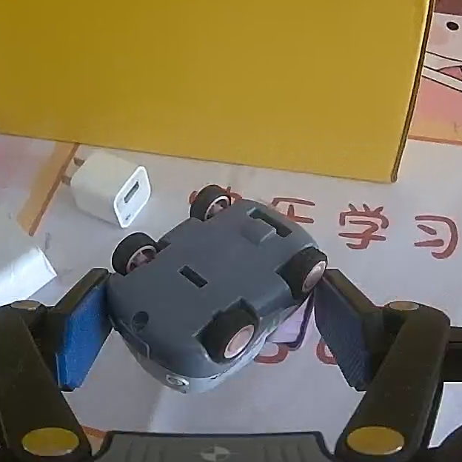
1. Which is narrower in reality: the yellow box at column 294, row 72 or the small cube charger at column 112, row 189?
small cube charger
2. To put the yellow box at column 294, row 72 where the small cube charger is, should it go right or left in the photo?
left
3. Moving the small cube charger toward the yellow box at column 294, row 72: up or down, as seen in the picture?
up
